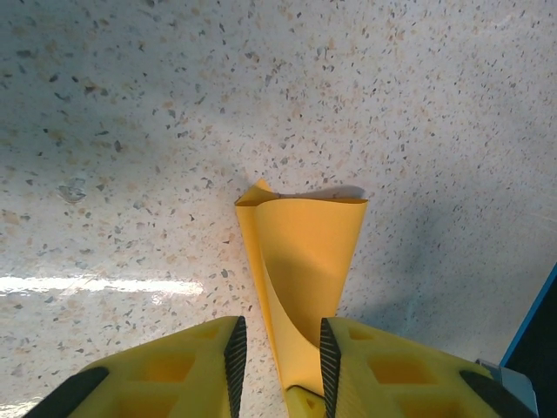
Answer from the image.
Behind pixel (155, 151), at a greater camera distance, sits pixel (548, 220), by 29.8 centimetres.
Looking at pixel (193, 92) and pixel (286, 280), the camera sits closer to pixel (193, 92).
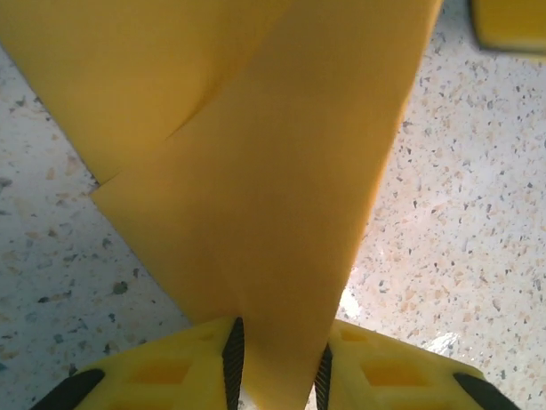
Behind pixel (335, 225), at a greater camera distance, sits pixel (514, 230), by 3.8 centimetres.
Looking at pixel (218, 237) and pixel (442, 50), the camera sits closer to pixel (218, 237).
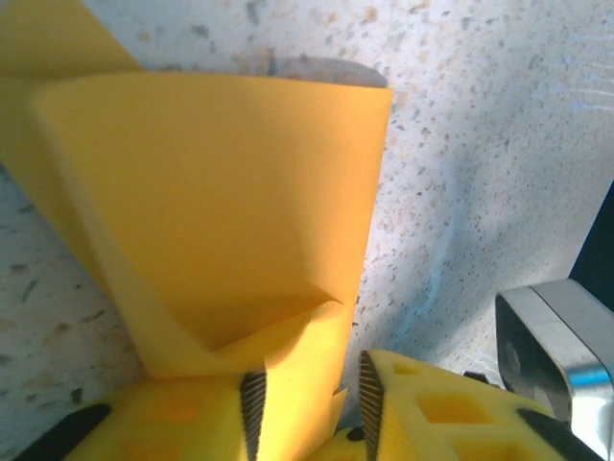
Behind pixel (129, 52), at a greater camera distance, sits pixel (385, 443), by 2.1 centimetres.
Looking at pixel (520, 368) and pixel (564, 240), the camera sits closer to pixel (520, 368).
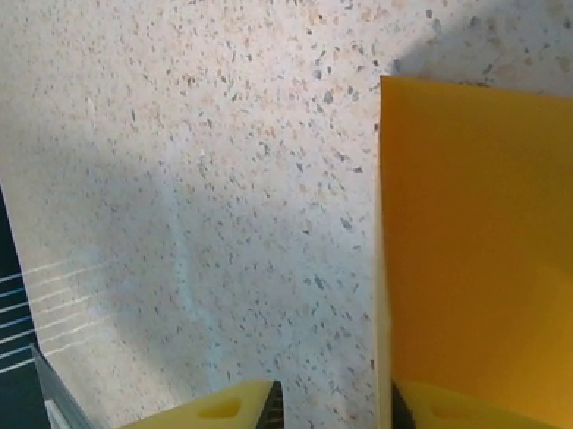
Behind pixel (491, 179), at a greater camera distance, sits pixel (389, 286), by 3.0 centimetres.
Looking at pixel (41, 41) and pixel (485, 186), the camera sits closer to pixel (485, 186).
